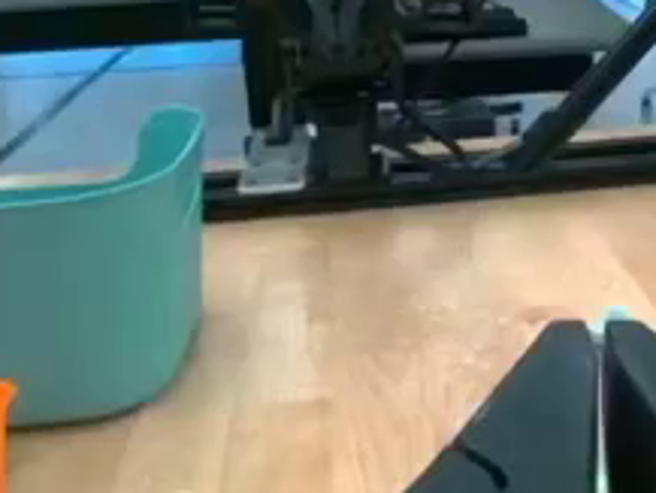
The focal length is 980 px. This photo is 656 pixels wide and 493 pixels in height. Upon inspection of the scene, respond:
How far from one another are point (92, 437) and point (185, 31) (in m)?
0.699

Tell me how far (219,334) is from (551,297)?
0.191 metres

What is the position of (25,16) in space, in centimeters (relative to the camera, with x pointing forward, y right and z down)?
(110.5, -31.9, -24.9)

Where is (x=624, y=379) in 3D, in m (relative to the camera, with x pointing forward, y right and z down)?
(0.087, 0.027, 0.012)

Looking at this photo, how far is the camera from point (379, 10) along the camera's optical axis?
0.594 meters

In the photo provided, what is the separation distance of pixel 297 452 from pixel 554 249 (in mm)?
261

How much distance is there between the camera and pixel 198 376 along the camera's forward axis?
52.4 centimetres

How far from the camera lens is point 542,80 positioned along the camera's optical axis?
1.073 m

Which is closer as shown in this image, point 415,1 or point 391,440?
point 391,440

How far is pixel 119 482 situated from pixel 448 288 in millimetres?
232

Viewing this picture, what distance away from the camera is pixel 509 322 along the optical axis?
1.778 ft

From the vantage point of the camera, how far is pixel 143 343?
1.555 feet

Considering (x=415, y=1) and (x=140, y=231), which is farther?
(x=415, y=1)

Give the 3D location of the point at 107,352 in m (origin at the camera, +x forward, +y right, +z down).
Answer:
(0.462, -0.095, 0.046)

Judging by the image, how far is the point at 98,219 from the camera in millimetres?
443

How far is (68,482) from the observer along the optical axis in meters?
0.450

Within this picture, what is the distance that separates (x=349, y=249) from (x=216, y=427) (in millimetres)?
220

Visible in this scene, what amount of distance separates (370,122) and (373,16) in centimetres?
18.1

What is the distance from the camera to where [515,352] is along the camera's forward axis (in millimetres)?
507

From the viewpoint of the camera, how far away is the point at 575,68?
1.065 meters
